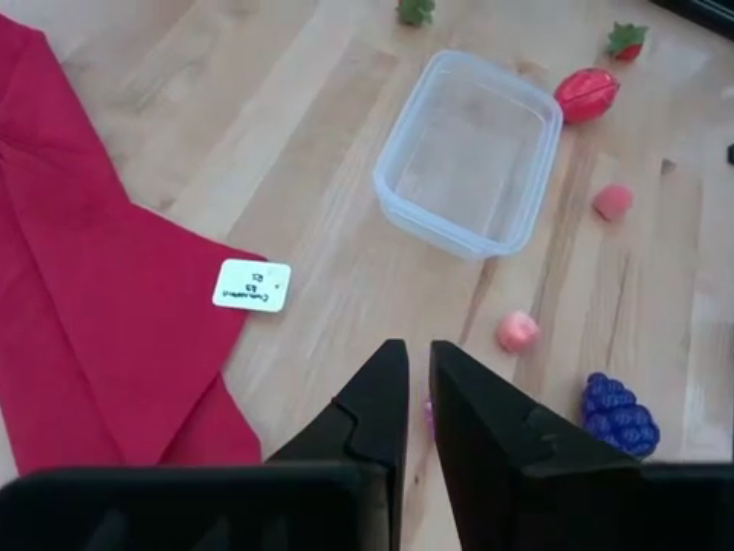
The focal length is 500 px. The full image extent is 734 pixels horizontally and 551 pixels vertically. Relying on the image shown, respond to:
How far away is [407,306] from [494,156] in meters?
0.171

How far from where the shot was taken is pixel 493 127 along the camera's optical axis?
45.3cm

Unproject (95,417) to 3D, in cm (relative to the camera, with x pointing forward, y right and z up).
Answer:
(28.8, -15.7, -8.2)

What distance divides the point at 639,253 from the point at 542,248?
3.88 inches

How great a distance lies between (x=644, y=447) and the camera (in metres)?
0.312

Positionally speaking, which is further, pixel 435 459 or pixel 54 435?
pixel 435 459

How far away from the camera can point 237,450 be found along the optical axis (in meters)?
0.284

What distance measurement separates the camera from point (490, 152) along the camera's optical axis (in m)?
0.441

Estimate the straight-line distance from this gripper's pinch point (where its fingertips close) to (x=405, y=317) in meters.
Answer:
0.256

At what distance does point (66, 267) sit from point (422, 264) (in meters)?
0.246

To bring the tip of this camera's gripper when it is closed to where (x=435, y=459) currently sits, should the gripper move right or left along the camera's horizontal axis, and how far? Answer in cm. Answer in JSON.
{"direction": "right", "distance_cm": 3.3}

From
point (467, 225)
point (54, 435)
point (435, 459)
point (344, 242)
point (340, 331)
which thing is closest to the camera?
point (54, 435)

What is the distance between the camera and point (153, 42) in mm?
419

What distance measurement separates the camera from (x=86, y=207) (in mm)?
337

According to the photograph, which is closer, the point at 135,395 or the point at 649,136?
the point at 135,395

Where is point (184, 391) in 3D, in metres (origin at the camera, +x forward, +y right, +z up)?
(0.298, -0.109, -0.069)

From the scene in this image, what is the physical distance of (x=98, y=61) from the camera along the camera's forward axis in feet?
1.311

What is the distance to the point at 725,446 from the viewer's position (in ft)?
1.224

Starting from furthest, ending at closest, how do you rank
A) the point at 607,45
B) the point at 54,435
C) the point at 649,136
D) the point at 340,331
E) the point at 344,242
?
the point at 607,45
the point at 649,136
the point at 344,242
the point at 340,331
the point at 54,435

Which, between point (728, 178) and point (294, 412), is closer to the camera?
point (294, 412)

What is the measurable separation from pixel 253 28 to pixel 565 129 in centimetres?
30.7

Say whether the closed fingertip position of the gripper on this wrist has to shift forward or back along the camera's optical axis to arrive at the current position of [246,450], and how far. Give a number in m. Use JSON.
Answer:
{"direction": "forward", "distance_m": 0.177}

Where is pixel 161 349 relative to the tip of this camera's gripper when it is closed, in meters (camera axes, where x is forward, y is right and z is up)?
(0.203, -0.141, -0.027)

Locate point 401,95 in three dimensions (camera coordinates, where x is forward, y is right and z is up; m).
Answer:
(0.451, 0.032, 0.163)

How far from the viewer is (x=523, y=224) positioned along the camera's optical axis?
1.161 feet

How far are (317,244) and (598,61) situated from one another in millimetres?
389
